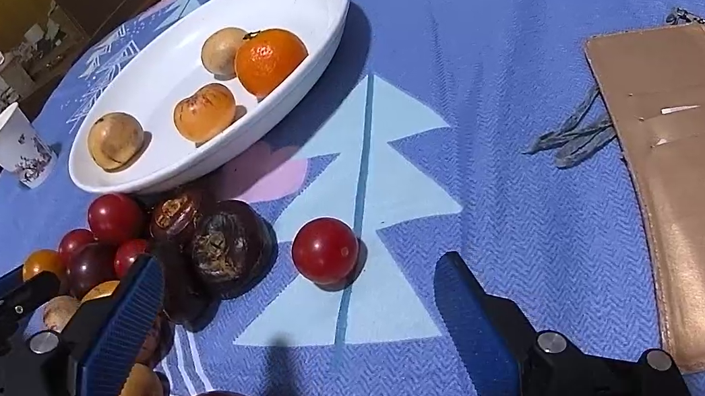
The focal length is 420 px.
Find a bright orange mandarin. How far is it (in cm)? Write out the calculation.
Pixel: (269, 55)
Endpoints: (241, 83), (291, 32)
Apparent size = sqrt((291 - 241)^2 + (83 - 32)^2) = 71 px
True size: about 4.3 cm
Distance from the camera = focal length * true size / apparent size = 420 * 4.3 / 71 = 25.4 cm
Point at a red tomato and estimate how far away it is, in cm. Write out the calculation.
Pixel: (325, 247)
Endpoints: (295, 235), (355, 265)
Apparent size = sqrt((355 - 295)^2 + (265 - 235)^2) = 67 px
True size: about 2.6 cm
Distance from the camera = focal length * true size / apparent size = 420 * 2.6 / 67 = 16.3 cm
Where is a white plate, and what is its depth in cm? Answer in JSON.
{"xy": [307, 4], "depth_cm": 33.1}
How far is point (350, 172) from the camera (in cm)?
20.5
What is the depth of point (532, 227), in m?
0.138
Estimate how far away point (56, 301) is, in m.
0.188
